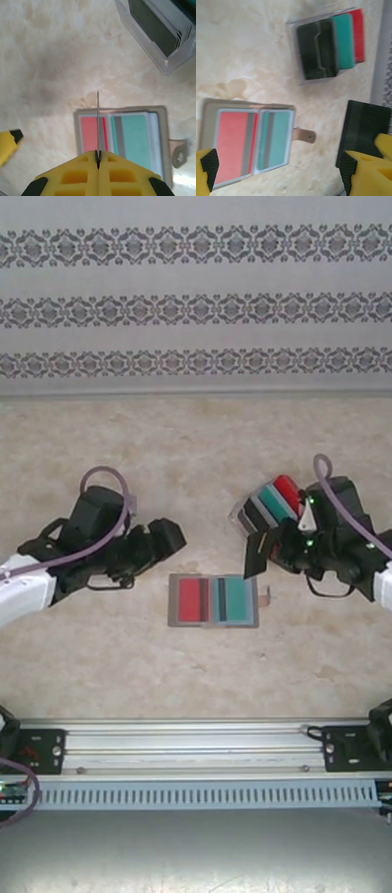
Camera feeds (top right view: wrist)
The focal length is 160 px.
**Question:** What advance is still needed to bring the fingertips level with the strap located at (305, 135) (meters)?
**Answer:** Measured along the approach axis, the fingertips are short of the strap located at (305, 135) by 0.163 m.

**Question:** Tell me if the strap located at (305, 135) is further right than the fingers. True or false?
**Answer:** True.

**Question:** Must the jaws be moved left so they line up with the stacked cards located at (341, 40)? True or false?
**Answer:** False.

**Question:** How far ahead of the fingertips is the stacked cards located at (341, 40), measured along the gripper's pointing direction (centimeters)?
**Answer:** Counting only the direction the gripper points, the stacked cards located at (341, 40) is ahead of the jaw tips by 21.3 cm.

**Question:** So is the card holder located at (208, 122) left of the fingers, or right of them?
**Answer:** In the photo, the card holder located at (208, 122) is found to the left of the gripper.

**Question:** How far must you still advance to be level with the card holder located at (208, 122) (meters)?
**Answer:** Measured along the approach axis, the fingertips are short of the card holder located at (208, 122) by 0.076 m.

